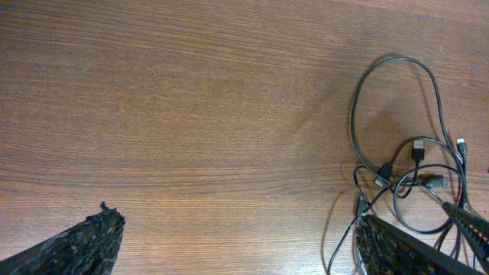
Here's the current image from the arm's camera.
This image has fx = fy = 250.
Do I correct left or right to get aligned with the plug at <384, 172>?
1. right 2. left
1.

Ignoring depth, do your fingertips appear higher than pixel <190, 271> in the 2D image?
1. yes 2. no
1.

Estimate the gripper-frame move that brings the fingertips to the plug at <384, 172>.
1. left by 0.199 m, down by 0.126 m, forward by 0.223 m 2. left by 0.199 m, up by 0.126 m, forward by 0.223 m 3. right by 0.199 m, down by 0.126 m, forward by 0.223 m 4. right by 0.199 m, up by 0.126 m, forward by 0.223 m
3.

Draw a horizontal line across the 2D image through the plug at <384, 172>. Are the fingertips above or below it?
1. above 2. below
2.

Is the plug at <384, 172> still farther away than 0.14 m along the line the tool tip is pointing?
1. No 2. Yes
2.

